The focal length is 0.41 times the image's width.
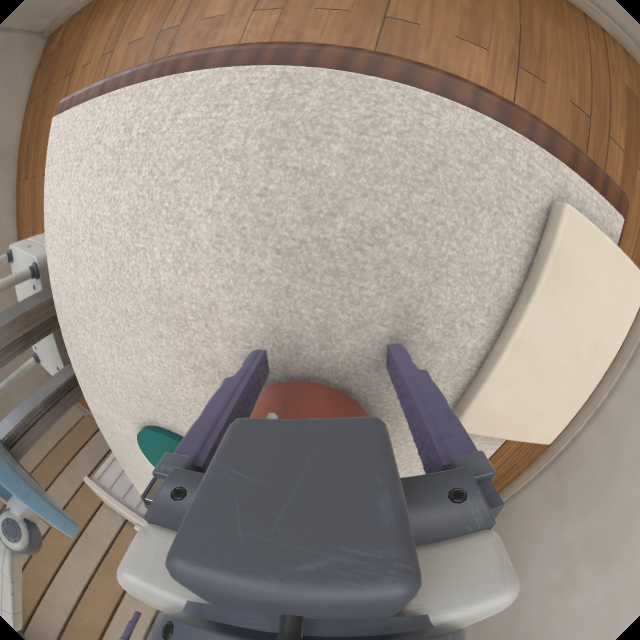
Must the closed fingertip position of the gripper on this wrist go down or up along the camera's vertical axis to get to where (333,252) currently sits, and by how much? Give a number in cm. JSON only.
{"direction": "up", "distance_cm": 6.5}

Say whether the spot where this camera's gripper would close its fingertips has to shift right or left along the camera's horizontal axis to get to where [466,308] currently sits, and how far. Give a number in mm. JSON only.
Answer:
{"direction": "right", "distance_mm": 89}

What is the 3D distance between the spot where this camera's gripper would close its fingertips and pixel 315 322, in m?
0.025

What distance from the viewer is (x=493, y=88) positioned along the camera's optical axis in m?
0.510

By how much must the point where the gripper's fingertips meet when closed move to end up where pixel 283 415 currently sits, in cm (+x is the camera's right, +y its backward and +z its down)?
(-2.7, 1.0, 3.5)

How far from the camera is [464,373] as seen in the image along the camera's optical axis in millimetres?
169

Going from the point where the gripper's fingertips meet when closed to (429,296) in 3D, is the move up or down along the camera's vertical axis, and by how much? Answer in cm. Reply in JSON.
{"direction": "up", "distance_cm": 3.9}

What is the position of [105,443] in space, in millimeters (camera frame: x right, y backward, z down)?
(-2141, -1795, 1233)

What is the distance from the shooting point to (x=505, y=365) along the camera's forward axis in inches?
5.56

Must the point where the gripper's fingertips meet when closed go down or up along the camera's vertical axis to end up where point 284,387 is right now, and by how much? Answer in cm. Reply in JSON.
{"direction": "down", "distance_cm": 2.4}

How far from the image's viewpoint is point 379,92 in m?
0.105

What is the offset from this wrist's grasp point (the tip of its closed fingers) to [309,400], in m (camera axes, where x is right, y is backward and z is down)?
(-0.011, -0.003, 0.029)

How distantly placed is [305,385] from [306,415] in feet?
0.098

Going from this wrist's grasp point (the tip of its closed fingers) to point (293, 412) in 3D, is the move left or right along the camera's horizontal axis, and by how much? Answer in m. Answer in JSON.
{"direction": "left", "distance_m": 0.021}

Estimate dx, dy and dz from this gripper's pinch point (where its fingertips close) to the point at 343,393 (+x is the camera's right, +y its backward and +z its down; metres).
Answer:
(0.013, -0.020, 0.029)

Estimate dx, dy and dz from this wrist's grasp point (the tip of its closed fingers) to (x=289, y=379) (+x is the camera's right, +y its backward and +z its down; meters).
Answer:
(-0.028, -0.031, 0.021)

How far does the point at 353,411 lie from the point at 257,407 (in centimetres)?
6.8

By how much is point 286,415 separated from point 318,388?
1.36 inches

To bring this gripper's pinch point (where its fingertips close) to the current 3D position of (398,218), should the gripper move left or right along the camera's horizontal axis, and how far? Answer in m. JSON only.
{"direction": "right", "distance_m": 0.040}

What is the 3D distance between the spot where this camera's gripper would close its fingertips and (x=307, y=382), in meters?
0.032
